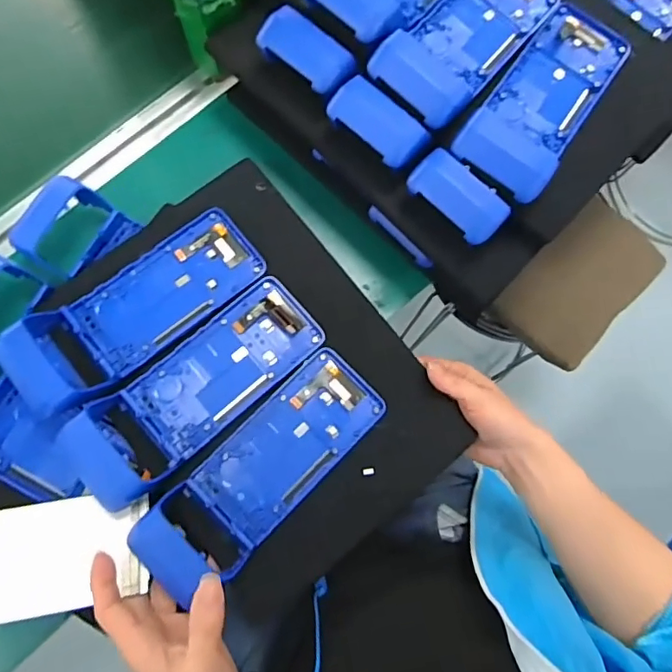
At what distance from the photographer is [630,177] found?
167.1cm

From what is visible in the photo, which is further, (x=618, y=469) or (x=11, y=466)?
(x=618, y=469)

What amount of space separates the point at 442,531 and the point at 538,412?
127.5 cm

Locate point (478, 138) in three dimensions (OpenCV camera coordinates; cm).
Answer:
(11.5, -15.9, 42.4)

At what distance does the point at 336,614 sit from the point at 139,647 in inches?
8.14

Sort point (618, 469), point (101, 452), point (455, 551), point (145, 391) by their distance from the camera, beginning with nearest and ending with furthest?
point (101, 452) → point (145, 391) → point (455, 551) → point (618, 469)

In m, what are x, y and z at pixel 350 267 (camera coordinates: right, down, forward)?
(0.015, -0.070, 0.539)

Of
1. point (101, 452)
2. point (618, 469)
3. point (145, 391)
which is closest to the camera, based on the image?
point (101, 452)

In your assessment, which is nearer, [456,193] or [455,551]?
[456,193]

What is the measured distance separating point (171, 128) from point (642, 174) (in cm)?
159.9

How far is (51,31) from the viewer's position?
0.588 metres

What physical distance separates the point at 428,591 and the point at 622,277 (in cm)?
52.5

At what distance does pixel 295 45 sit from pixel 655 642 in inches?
21.31

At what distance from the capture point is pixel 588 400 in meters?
1.641

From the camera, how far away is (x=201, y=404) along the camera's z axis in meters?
0.461

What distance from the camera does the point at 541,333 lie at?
29.34 inches

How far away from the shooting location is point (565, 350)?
2.460 feet

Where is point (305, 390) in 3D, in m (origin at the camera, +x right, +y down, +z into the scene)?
(-0.027, 0.049, 0.468)

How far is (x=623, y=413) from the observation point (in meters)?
1.580

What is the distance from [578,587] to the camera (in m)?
0.456

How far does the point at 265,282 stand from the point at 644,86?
17.90 inches

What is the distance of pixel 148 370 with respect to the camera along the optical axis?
46.2 centimetres

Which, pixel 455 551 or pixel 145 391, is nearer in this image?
pixel 145 391
